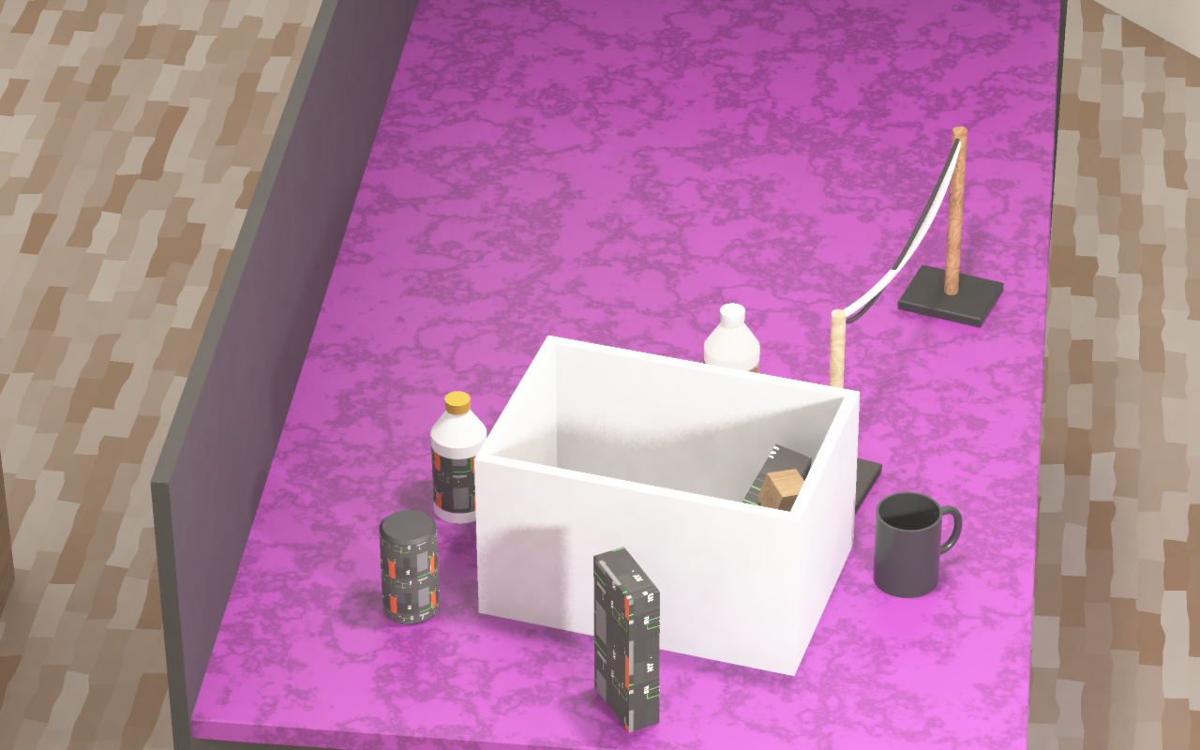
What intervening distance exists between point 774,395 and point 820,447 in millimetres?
85

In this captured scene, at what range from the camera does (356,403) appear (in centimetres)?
487.9

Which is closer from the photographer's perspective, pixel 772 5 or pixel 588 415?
pixel 588 415

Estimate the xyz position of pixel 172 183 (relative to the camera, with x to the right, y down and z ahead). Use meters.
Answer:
(-0.749, -0.336, 6.858)

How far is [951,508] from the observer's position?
455.7cm

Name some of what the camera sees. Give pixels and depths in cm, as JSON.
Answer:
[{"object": "block", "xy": [781, 489], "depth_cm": 443.6}, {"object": "mug", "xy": [910, 543], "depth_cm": 450.6}]

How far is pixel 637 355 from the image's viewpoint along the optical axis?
15.012 feet

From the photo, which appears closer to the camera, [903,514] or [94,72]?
[903,514]

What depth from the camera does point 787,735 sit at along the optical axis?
435.3cm

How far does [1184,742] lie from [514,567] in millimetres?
1502

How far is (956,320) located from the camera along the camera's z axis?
16.453 ft

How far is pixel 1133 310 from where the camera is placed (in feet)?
21.378

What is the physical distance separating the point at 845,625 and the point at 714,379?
0.324m

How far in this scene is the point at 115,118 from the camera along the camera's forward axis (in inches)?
277.09

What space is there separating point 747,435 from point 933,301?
54.4cm

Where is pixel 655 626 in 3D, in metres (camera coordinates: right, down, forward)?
(0.061, 0.276, 4.288)

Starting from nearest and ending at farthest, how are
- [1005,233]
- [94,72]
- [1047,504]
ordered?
[1005,233]
[1047,504]
[94,72]

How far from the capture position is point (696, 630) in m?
4.446
